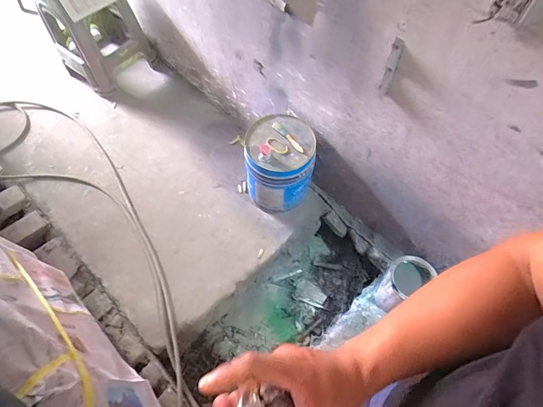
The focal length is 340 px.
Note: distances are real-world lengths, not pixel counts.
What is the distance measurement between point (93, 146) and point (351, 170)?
50.28 inches

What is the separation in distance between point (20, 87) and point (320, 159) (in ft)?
5.946

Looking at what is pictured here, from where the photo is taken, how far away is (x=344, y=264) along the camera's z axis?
1.749 m

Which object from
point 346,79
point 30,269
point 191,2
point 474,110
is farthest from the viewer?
point 191,2

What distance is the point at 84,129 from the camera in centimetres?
179.5

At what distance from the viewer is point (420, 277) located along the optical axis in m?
1.234

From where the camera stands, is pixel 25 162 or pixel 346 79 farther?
pixel 25 162

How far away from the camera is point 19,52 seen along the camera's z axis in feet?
6.214

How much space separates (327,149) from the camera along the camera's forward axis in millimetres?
1427

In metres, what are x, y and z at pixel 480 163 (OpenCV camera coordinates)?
(0.556, -0.106, 0.905)

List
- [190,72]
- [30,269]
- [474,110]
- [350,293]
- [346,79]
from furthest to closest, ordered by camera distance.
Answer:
[190,72], [350,293], [346,79], [30,269], [474,110]

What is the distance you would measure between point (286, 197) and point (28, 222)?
1157 mm

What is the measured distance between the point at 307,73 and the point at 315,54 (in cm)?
9.7

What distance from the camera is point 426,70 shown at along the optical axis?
0.834 meters

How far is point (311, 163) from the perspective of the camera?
4.387 feet

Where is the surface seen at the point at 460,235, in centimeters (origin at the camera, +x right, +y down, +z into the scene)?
(65.3, 10.9, 117.7)

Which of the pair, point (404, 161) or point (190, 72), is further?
point (190, 72)

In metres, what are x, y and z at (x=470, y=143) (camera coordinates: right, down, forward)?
(0.516, -0.156, 0.882)

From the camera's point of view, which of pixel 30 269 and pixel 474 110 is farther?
pixel 30 269

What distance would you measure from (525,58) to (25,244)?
1872 mm

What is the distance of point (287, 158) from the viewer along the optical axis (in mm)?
1301

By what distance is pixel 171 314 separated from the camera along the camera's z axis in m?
1.347

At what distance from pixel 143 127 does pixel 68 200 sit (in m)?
0.526
